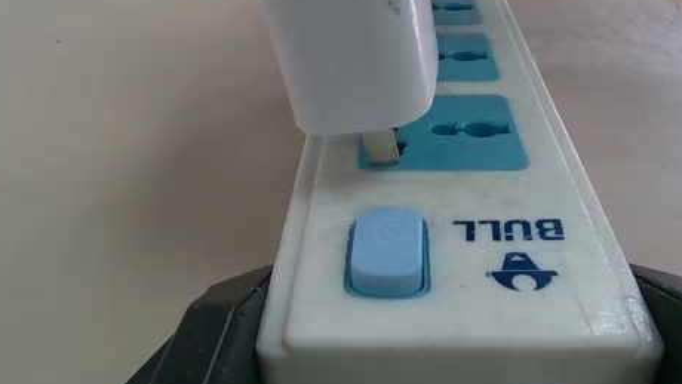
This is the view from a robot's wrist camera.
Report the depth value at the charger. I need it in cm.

The charger sits 8.6 centimetres from the camera.

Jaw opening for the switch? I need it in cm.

The span of the switch from edge to edge is 1.2 centimetres.

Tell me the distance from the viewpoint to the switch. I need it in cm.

The switch is at a depth of 9.1 centimetres.

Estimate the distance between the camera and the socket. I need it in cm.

The depth at the socket is 12.7 centimetres.

